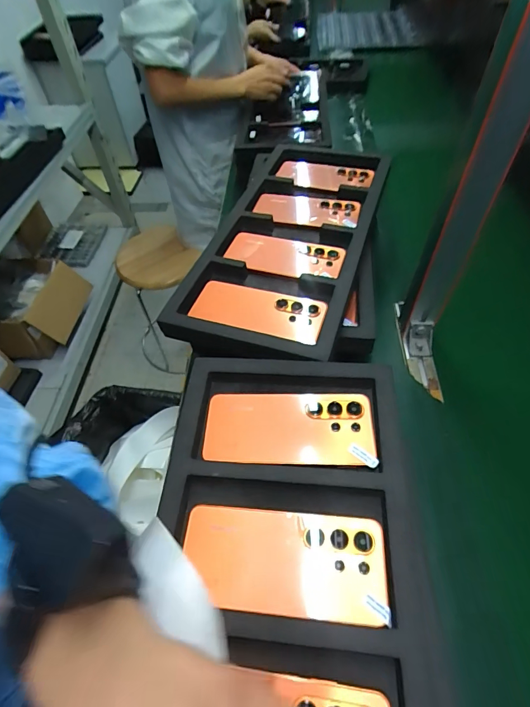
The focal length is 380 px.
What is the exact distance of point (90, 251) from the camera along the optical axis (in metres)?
1.56

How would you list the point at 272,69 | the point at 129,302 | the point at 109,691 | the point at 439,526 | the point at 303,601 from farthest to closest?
the point at 129,302, the point at 272,69, the point at 439,526, the point at 303,601, the point at 109,691

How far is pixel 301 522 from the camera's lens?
33.8 cm

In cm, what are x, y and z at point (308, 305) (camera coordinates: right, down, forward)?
(5.7, -6.2, 49.5)

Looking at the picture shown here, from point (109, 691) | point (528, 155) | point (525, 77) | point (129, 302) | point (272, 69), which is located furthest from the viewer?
point (129, 302)

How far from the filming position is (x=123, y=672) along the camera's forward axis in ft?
0.56

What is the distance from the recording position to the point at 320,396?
1.350 ft

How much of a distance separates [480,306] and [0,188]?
1756 millimetres

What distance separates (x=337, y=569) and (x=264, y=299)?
319 mm

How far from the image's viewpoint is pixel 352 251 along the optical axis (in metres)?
0.54

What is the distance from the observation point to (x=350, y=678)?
0.28 m

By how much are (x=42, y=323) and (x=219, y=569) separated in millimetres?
1268

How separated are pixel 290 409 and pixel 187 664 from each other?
0.25 m

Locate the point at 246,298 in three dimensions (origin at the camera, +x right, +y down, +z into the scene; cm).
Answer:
(-2.4, -7.2, 50.6)

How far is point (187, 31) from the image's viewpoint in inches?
30.93

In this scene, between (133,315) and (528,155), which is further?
(133,315)

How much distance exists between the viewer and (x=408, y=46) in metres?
1.40

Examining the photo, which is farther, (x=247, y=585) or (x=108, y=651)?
(x=247, y=585)

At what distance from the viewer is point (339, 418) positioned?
0.39 metres

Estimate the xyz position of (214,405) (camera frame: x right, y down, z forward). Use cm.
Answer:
(-5.5, 5.7, 41.8)

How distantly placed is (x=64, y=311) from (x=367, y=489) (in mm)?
1301

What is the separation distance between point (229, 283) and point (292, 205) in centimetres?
20.5

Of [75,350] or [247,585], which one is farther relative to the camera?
[75,350]
